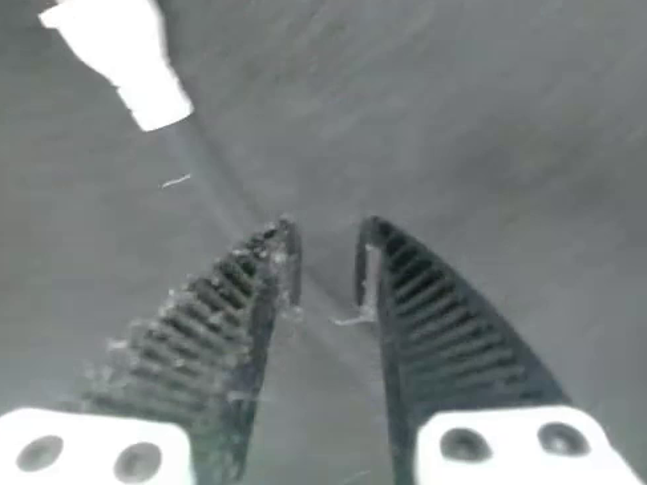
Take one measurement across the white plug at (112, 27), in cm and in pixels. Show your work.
Physical span ≈ 2.6 cm
Edge pixels: (67, 42), (160, 13)
Apparent span = √((160 − 67)² + (42 − 13)²) = 97 px
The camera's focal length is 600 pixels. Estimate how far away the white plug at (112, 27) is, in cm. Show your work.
Depth = focal length × physical span ÷ apparent span = 600 × 2.6 ÷ 97 = 16.1 cm
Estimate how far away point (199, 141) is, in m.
0.17
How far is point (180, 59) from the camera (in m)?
0.16
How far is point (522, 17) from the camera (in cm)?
15.2
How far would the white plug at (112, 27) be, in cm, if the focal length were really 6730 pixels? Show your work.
Depth = focal length × physical span ÷ apparent span = 6730 × 2.6 ÷ 97 = 180.4 cm
